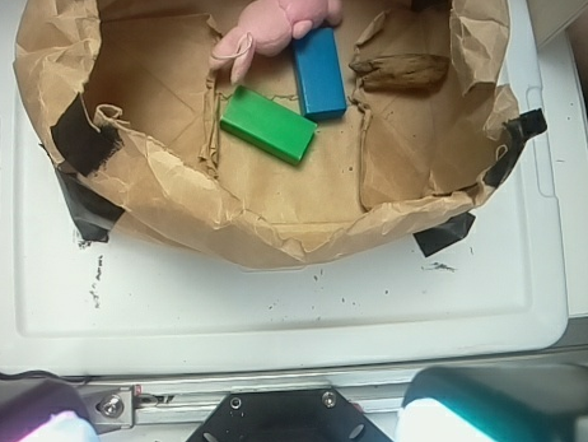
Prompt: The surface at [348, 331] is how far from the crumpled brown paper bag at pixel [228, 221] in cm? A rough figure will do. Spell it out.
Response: Sixteen centimetres

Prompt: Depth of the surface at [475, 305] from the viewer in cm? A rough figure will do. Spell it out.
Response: Thirty centimetres

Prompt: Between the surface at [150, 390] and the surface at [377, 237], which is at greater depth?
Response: The surface at [150, 390]

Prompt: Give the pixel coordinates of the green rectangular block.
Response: [267, 124]

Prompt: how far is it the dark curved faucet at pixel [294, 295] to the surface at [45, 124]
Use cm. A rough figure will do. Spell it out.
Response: Not visible

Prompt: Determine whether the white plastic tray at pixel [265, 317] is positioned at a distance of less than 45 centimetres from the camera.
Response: Yes

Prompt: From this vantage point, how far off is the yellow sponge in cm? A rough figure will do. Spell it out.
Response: Not found

